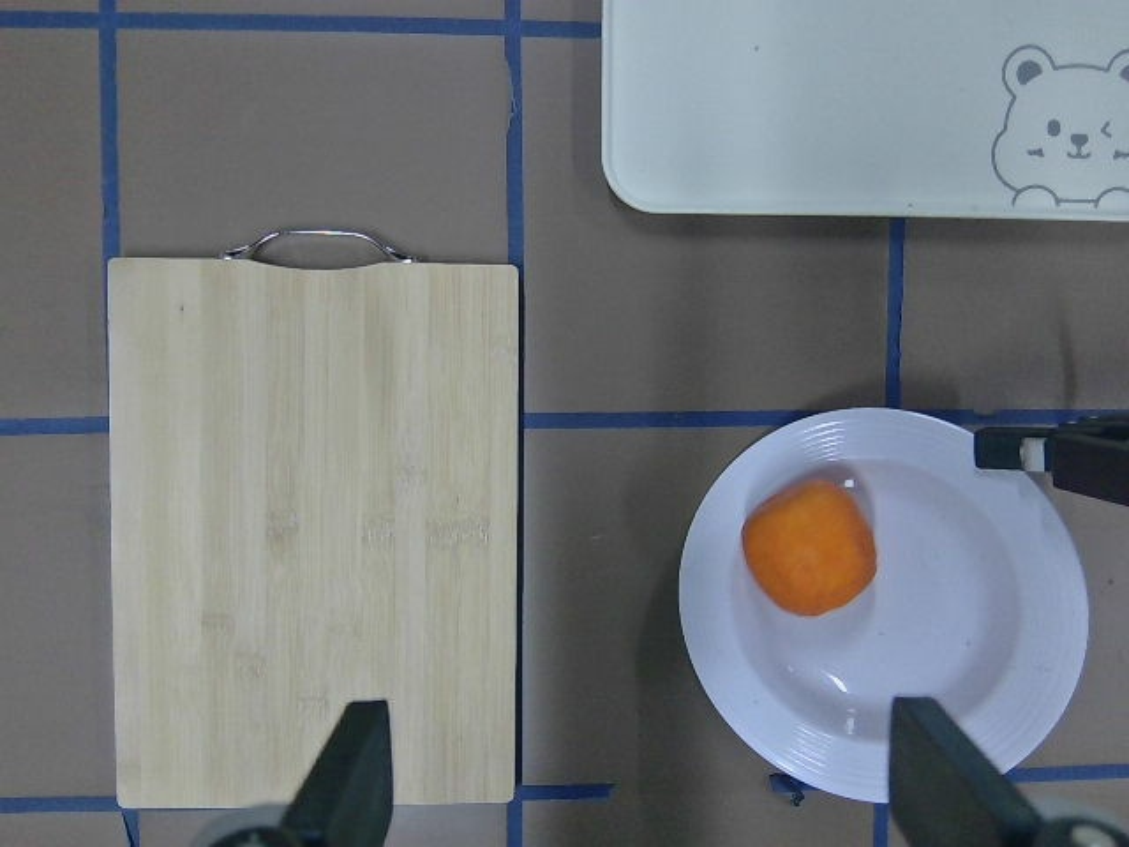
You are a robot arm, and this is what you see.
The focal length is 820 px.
Q1. The orange: how wide?
A1. 7.6 centimetres.

